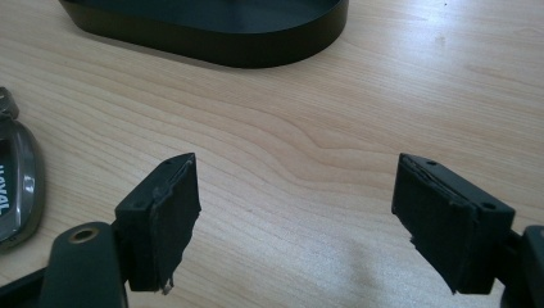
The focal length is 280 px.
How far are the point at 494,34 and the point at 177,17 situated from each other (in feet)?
0.890

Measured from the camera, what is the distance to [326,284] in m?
0.126

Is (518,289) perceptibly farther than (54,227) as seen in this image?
No

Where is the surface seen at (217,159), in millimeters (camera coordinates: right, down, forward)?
(-33, 4, 169)

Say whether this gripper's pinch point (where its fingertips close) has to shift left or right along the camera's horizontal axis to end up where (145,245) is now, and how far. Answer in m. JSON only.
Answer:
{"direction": "left", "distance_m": 0.038}

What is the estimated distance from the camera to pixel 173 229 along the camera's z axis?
75 mm

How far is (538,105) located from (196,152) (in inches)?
8.45

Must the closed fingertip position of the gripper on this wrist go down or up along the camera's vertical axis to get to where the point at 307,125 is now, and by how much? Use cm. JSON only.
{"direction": "up", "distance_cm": 2.5}

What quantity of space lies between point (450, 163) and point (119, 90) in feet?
0.760

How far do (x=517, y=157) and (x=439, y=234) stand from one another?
123 millimetres

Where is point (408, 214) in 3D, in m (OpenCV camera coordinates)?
(0.043, 0.019, 0.088)

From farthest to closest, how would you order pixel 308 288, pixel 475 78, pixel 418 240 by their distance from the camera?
1. pixel 475 78
2. pixel 308 288
3. pixel 418 240

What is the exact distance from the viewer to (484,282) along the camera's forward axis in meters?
0.068

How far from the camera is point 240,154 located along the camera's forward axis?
17.0 centimetres

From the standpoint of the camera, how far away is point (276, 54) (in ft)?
0.672

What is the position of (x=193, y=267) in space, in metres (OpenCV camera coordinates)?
(-0.038, 0.055, 0.134)

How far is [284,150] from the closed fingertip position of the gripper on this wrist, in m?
0.057

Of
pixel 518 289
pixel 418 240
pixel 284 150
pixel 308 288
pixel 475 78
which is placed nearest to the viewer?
pixel 518 289

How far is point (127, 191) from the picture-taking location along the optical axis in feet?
0.528

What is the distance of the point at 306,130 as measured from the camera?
176mm

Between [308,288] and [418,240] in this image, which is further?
[308,288]

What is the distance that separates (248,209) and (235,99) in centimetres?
8.5

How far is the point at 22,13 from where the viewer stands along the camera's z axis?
0.985 feet

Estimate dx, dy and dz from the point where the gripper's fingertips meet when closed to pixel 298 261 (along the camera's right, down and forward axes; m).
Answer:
(0.004, 0.045, 0.020)

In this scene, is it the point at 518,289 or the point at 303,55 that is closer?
the point at 518,289

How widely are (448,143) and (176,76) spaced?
0.194 m

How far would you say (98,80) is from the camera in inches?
8.77
